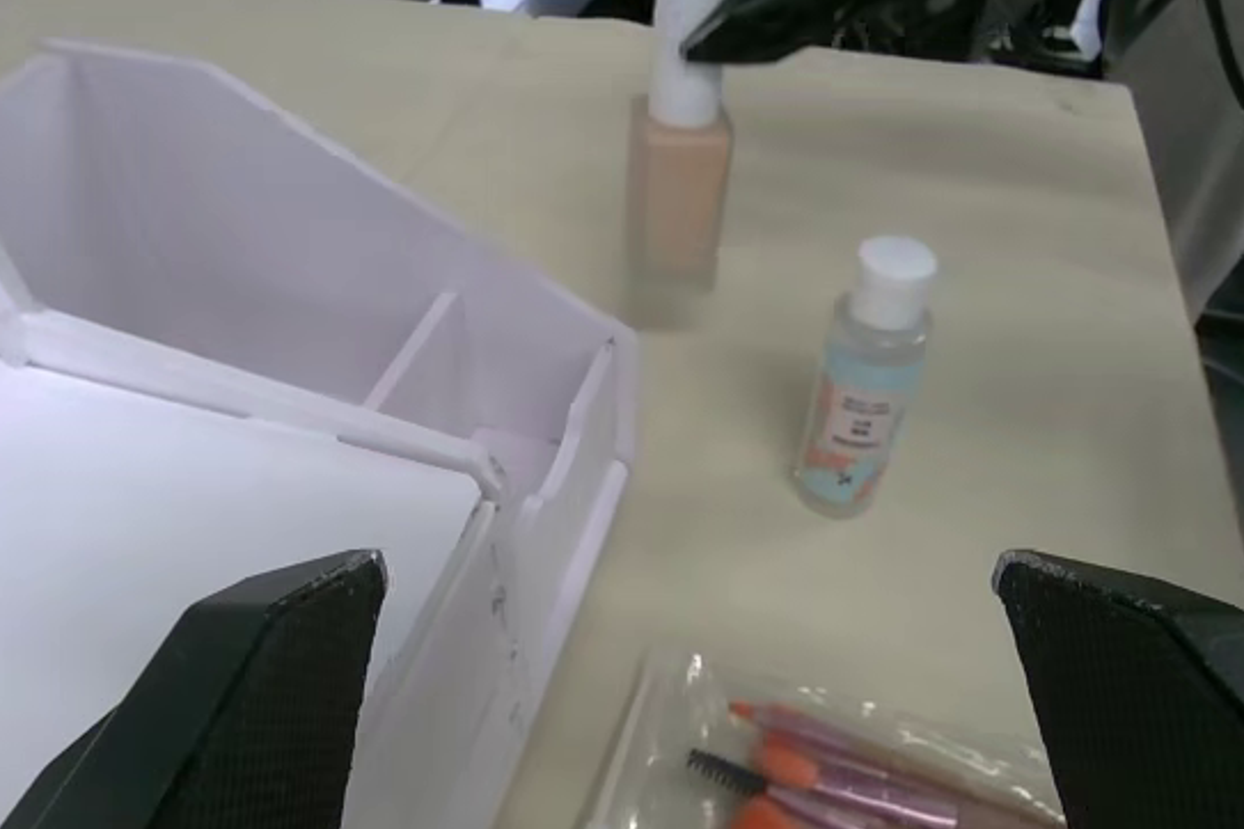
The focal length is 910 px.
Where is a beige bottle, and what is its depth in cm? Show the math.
Position in the image: (681, 147)
Opposite edges: (631, 121), (729, 128)
Size in pixels = √((729 - 631)² + (128 - 121)²) = 98 px
Real size ≈ 3.6 cm
Distance = focal length · real size / size in pixels = 910 · 3.6 / 98 = 33.4 cm
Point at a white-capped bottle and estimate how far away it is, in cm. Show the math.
Position in the image: (874, 353)
Opposite edges: (820, 364), (915, 388)
Size in pixels = √((915 - 820)² + (388 - 364)²) = 98 px
Real size ≈ 3.2 cm
Distance = focal length · real size / size in pixels = 910 · 3.2 / 98 = 29.7 cm
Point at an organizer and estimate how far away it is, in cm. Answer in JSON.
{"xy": [191, 358], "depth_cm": 18.9}
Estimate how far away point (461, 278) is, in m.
0.282
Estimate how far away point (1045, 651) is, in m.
0.091
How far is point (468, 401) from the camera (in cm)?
31.2
